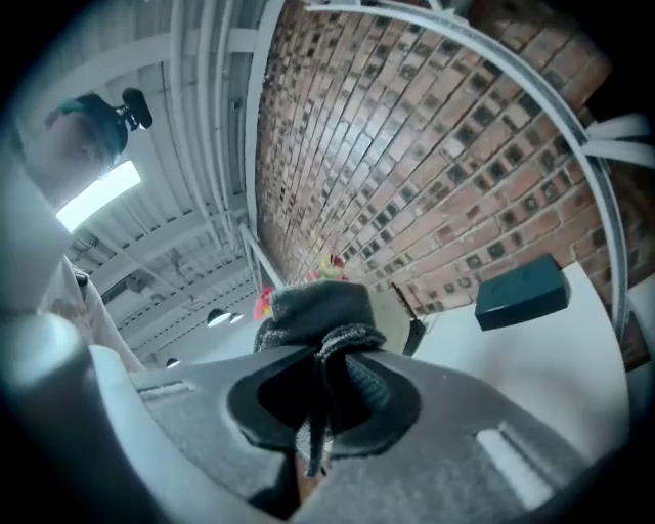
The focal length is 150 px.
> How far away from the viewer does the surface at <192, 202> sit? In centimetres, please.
It's 150.4 centimetres away.
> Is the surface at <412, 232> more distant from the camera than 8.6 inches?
yes
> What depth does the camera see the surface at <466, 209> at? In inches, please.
Approximately 13.4 inches.
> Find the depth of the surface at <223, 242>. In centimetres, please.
Estimated at 218.0 centimetres.
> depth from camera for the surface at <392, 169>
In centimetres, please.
It's 44.5 centimetres away.
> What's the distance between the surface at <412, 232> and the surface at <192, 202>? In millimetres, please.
About 2346 millimetres.
